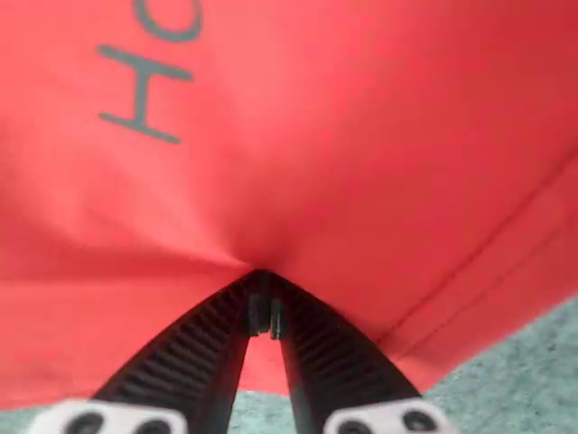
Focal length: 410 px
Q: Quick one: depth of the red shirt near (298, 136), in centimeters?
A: About 10.6 cm.
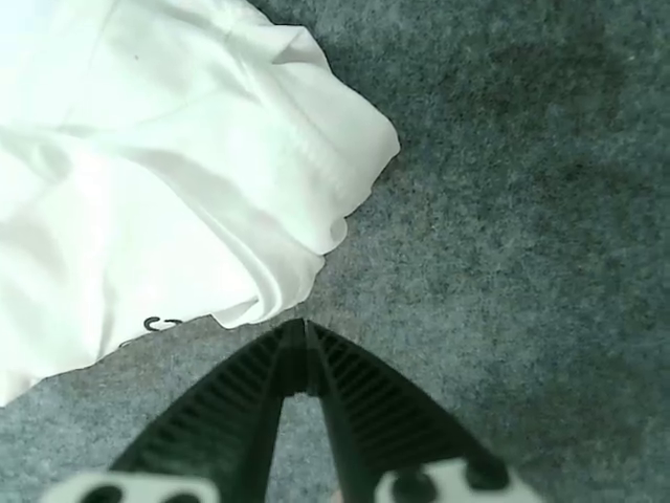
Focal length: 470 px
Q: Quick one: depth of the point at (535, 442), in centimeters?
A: About 22.7 cm.
